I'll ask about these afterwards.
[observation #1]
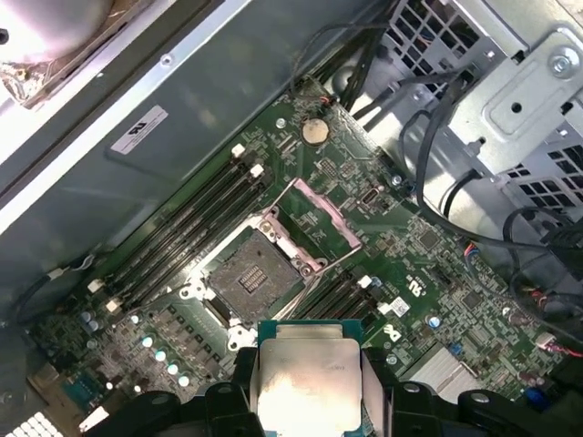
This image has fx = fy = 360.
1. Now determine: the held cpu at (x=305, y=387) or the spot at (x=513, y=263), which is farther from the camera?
The spot at (x=513, y=263).
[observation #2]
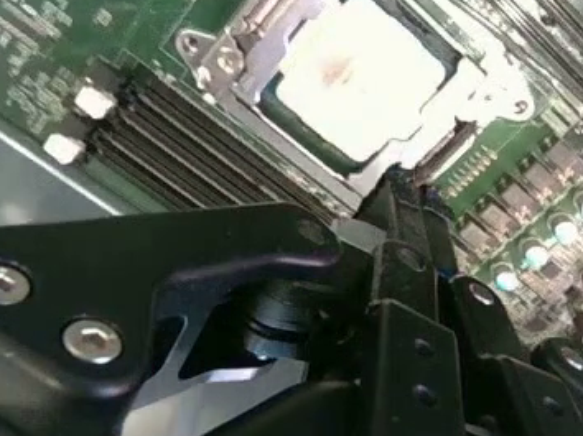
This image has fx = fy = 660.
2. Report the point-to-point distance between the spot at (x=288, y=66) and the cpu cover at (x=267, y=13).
0.017 meters.
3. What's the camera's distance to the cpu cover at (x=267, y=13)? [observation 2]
0.202 meters.
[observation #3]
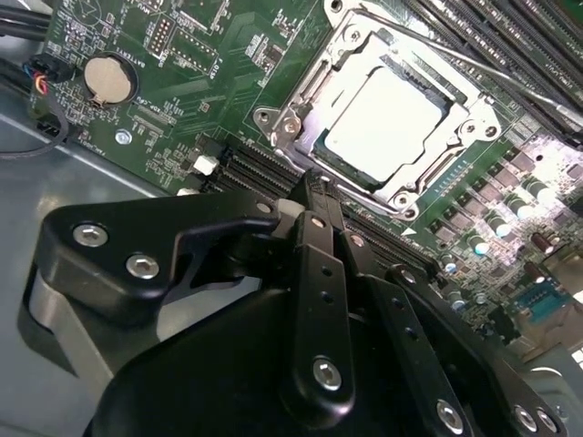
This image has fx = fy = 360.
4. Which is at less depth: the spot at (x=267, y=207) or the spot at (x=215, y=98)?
The spot at (x=267, y=207).
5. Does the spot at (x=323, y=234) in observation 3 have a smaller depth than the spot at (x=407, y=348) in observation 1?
Yes.
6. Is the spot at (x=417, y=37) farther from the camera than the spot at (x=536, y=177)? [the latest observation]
No.
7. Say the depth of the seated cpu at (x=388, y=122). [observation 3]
0.164 meters.
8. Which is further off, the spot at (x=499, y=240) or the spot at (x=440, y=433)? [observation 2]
The spot at (x=499, y=240).
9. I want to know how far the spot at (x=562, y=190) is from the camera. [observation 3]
0.189 meters.
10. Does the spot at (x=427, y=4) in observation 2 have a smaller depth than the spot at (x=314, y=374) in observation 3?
No.
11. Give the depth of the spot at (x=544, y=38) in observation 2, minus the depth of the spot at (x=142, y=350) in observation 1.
-0.082 meters.
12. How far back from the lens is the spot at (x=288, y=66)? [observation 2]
0.208 meters.
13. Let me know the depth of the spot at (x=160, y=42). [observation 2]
0.216 meters.
